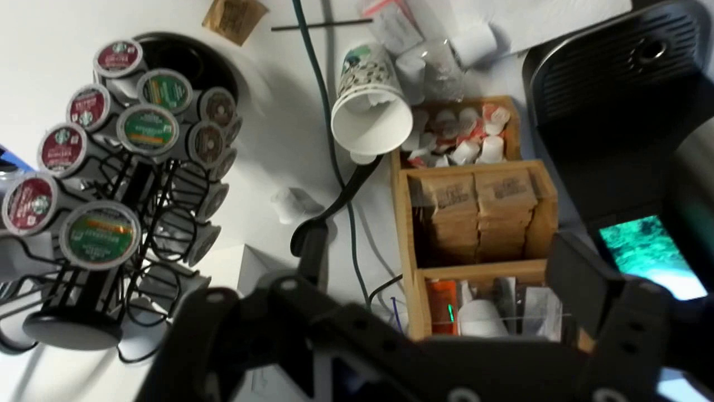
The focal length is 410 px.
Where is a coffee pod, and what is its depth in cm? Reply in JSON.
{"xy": [38, 197], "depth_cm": 30.9}
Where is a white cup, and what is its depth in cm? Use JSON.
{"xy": [370, 110], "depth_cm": 47.9}
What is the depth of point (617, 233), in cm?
43.7
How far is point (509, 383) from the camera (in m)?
0.083
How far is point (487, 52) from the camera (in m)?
0.491
